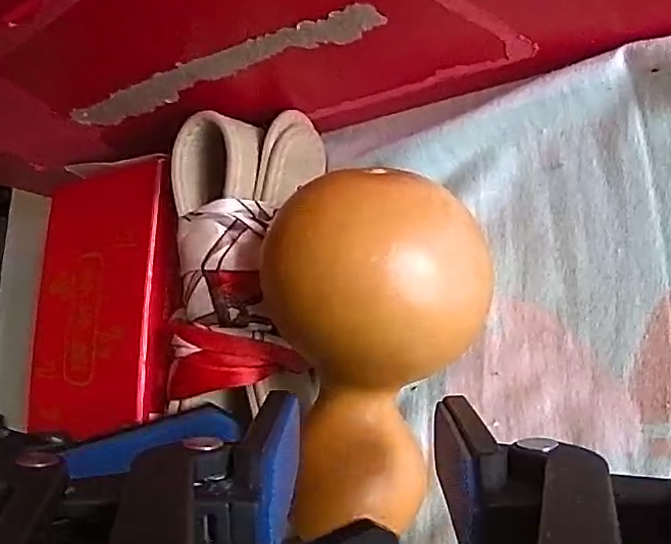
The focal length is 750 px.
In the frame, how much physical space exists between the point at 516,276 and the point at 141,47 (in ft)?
0.374

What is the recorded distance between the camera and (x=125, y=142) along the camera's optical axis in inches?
10.00

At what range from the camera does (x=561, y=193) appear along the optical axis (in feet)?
0.624

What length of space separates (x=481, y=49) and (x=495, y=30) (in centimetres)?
1.1

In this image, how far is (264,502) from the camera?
9.6 cm

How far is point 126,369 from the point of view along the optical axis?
0.231 meters

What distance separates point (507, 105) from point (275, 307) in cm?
8.1

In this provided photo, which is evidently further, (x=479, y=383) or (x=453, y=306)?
(x=479, y=383)

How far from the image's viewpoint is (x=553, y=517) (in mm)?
77

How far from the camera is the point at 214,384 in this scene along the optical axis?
207 mm

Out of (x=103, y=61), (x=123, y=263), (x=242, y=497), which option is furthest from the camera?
(x=123, y=263)

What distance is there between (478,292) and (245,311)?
0.216ft

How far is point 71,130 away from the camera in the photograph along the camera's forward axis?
0.243m

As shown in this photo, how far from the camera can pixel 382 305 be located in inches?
6.54

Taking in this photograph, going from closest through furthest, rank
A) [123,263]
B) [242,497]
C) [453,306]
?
[242,497] < [453,306] < [123,263]

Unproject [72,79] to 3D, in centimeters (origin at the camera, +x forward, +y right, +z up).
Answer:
(20.3, -7.5, 5.4)

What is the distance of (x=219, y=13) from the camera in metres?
0.168

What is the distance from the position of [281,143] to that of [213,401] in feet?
0.250

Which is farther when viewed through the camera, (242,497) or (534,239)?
(534,239)

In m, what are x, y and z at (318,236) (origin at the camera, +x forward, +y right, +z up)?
(0.170, -0.004, 0.008)

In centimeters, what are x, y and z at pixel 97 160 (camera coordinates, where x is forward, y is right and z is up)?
(27.5, -9.0, 4.1)

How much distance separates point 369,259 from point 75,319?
136 mm

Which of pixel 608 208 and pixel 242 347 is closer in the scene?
pixel 608 208
